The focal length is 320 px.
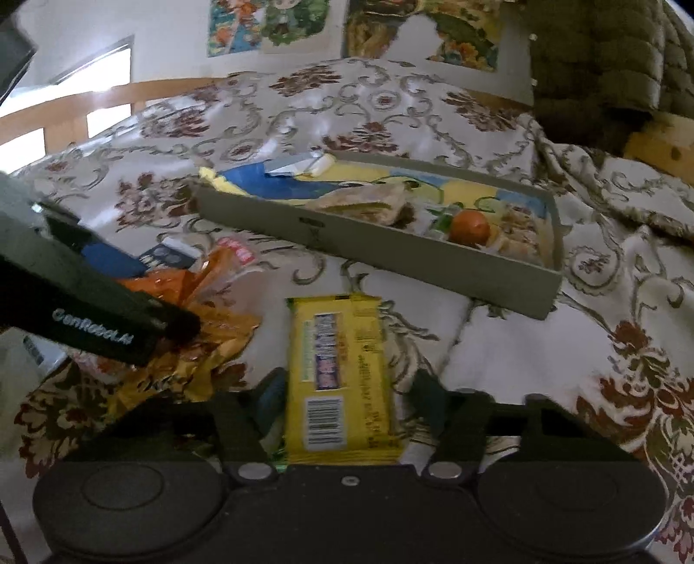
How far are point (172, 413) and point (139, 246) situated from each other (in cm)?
22.2

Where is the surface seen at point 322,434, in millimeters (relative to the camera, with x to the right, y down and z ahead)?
(-11, 53, 120)

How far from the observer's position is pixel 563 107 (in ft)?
1.774

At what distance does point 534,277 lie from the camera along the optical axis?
0.591 feet

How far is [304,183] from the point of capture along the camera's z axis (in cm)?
42.2

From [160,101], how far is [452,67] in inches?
35.85

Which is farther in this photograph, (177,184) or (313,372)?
(177,184)

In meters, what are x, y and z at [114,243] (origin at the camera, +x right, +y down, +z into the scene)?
(-0.204, -0.048, 0.222)

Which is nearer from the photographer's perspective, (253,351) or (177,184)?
(253,351)

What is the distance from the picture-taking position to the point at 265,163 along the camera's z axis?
0.397 m

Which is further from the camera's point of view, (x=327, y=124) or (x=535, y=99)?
(x=535, y=99)

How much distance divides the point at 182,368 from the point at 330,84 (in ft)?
2.161

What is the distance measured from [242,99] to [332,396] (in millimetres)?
689

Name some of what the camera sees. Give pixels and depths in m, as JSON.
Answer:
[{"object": "yellow snack pack", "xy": [342, 372], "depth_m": 0.143}]

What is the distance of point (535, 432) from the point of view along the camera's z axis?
66mm

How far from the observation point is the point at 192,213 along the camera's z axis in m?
0.323

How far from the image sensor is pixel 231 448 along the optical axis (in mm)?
62

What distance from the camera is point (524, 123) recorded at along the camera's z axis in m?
0.642
